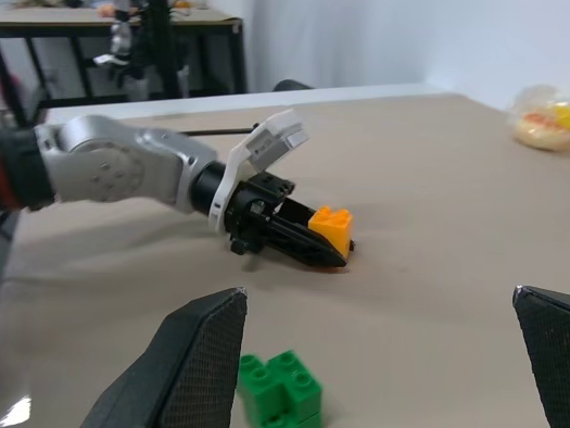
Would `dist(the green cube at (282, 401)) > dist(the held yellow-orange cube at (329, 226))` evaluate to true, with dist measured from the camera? no
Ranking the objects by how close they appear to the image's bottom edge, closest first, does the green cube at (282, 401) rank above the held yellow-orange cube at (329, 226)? yes
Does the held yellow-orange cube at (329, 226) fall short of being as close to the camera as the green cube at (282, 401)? yes
